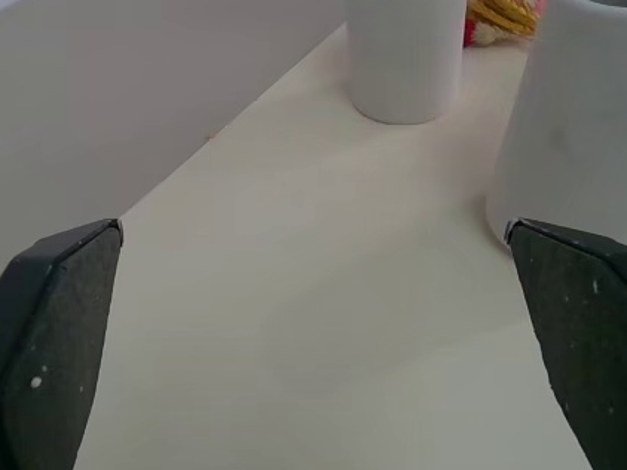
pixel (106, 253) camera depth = 92 millimeters
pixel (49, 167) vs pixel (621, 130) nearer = pixel (621, 130)
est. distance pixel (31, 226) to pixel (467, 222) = 262 millimeters
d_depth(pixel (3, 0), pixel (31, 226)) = 246 millimeters
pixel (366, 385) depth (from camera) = 263 millimeters
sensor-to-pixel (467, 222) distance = 325 millimeters
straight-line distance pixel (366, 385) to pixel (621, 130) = 149 millimeters
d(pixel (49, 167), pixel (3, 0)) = 335 millimeters
